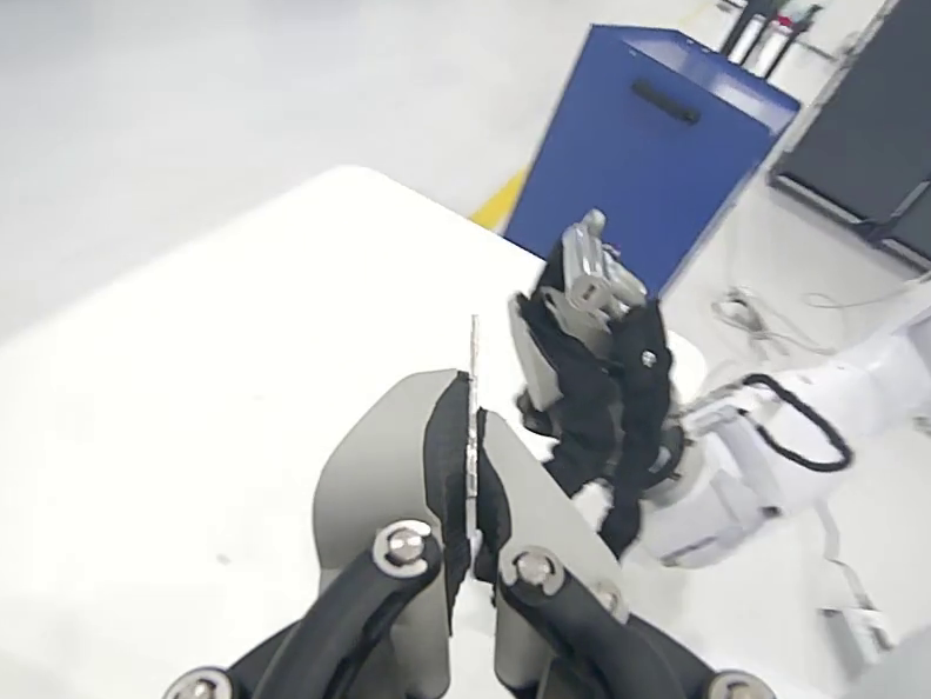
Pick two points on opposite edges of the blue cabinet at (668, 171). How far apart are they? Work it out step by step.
Actual size ≈ 41.3 cm
Edges: (551, 118), (735, 201)
Size in pixels = √((735 - 551)² + (201 - 118)²) = 202 px
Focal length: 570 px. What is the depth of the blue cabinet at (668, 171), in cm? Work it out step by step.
Distance = focal length · actual size / size in pixels = 570 · 41.3 / 202 = 116.5 cm
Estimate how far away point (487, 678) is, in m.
0.392
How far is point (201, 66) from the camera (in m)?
2.149
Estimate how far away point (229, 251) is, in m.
0.596
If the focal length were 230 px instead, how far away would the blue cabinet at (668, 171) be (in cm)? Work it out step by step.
Distance = focal length · actual size / size in pixels = 230 · 41.3 / 202 = 47.0 cm
